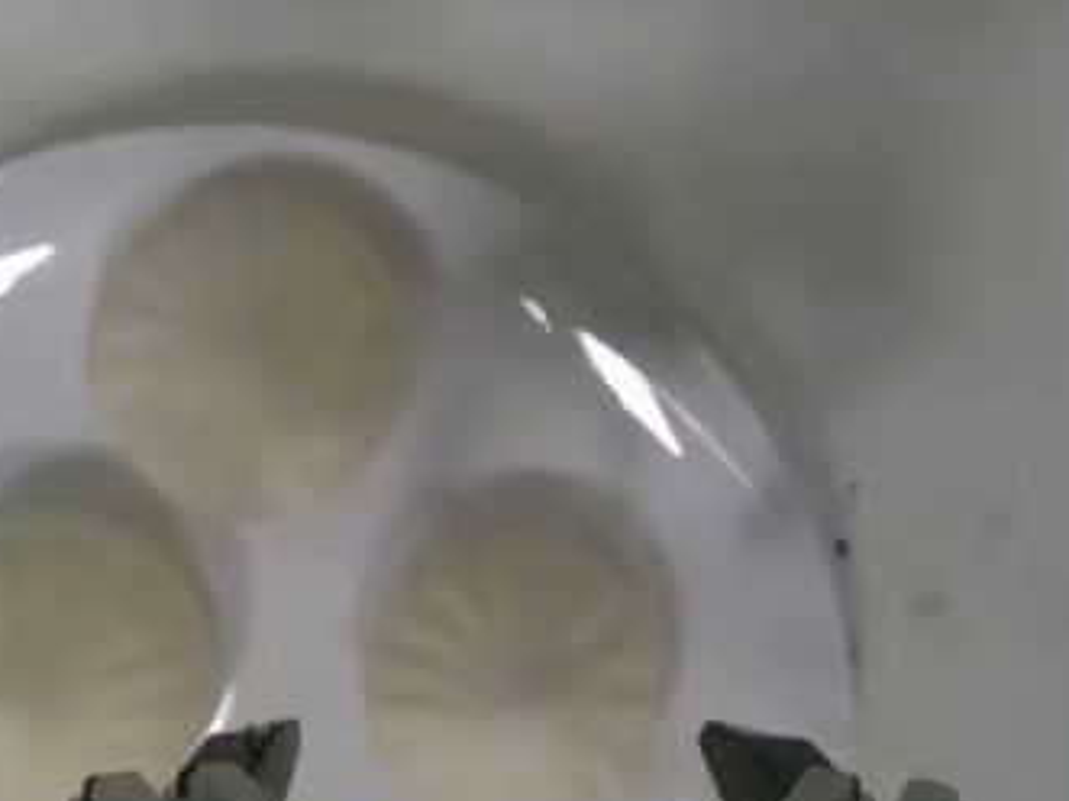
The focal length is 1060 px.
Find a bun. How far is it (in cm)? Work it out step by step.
Pixel: (256, 331)
Edge pixels: (153, 479), (367, 184)
Size in the image = √((367 - 153)² + (479 - 184)²) = 364 px
Physical size ≈ 9.2 cm
Depth = focal length · physical size / size in the image = 1060 · 9.2 / 364 = 26.8 cm
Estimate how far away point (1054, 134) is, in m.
0.294
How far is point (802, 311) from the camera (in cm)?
29.0
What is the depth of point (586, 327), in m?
0.270
